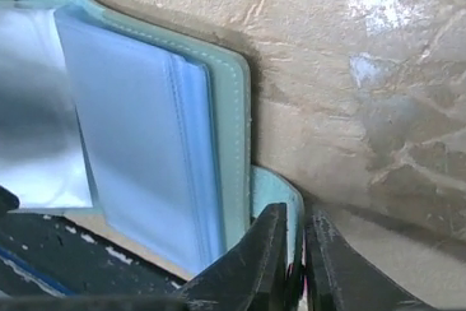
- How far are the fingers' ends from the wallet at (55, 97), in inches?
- ~4.4 inches
